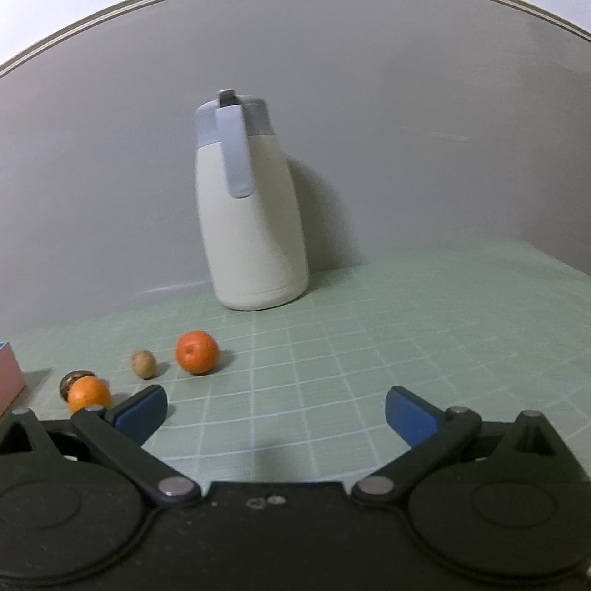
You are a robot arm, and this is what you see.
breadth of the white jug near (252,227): 11.8 centimetres
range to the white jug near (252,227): 36.4 centimetres
